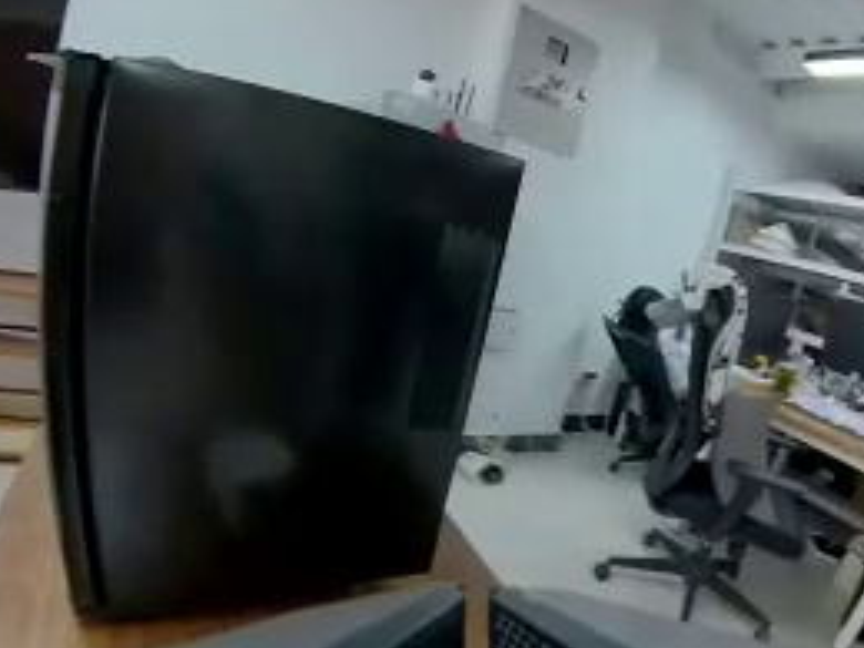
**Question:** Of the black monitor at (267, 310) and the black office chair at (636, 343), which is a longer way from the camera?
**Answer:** The farther one is the black office chair.

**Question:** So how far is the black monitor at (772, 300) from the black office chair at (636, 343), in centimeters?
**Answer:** About 149.4 centimetres apart.

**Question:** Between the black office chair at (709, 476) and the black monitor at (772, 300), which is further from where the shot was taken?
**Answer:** I'd go with the black monitor.

